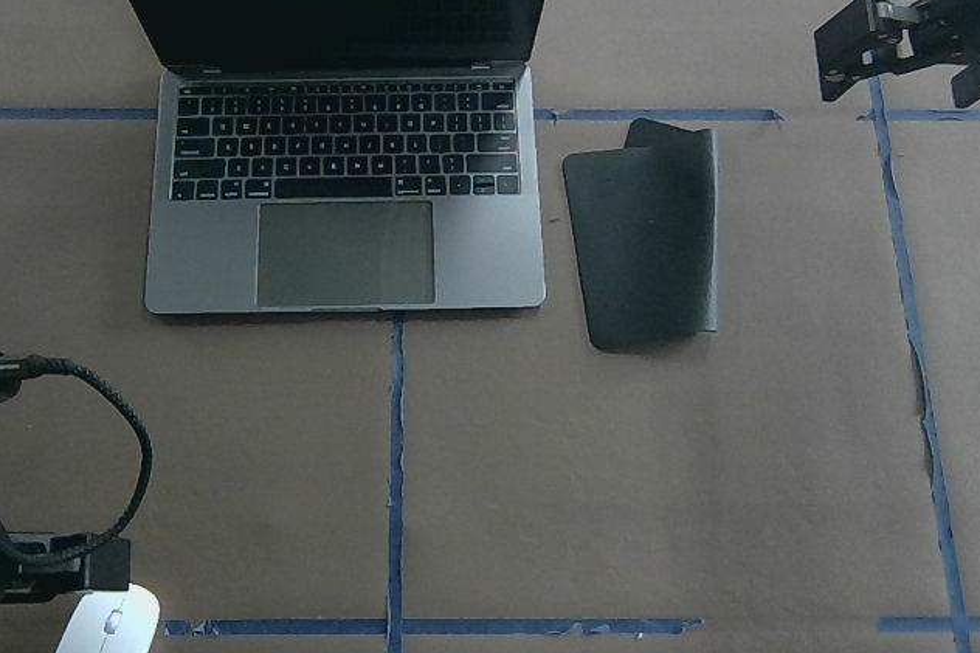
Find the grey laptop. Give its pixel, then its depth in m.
(345, 121), 0.890 m
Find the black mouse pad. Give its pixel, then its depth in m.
(645, 208), 0.862 m
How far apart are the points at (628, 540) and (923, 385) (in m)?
0.26
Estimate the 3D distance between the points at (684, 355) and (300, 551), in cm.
32.2
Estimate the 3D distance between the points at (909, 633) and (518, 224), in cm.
40.3
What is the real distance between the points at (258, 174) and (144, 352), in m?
0.16
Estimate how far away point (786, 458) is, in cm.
80.0
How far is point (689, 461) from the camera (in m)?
0.80
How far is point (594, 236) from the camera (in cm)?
85.9
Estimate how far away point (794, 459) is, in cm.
79.9
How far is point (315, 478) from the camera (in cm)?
79.1
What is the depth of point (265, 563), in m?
0.77
